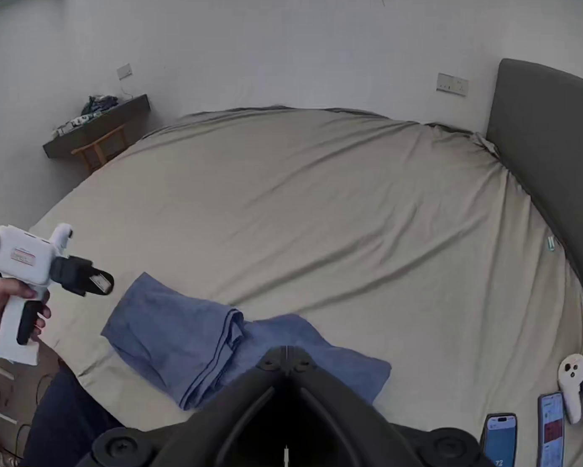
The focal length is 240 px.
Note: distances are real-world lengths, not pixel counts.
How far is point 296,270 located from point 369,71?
1.172 meters

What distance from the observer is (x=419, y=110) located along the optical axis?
1.078 meters

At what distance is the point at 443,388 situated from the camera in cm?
24.3

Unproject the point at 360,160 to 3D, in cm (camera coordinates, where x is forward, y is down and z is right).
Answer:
(73.4, -23.8, 22.3)

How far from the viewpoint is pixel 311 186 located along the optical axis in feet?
2.043

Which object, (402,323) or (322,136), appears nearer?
(402,323)

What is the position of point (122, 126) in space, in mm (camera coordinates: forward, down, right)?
(1284, -770, -1160)

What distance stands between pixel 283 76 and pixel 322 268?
1.219 m

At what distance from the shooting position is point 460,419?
0.203m

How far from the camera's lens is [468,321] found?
12.28 inches

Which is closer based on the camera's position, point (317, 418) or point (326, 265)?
point (317, 418)

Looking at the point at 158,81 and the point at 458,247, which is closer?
the point at 458,247

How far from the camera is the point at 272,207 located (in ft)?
1.846

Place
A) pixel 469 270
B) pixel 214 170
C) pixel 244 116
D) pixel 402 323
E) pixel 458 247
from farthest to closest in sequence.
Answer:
pixel 244 116 > pixel 214 170 > pixel 458 247 > pixel 469 270 > pixel 402 323

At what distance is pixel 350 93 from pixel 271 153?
0.711 metres

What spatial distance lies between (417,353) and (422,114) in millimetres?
1266

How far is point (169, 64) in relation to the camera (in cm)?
122.0

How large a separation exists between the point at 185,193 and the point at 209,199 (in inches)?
3.97

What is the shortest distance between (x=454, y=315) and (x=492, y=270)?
170 mm

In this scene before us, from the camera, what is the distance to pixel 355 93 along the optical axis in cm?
113.5

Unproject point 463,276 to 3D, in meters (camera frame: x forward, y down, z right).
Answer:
(0.378, 0.077, 0.333)

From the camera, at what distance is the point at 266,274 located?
0.415 meters

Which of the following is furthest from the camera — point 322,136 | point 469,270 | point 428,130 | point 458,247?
point 428,130
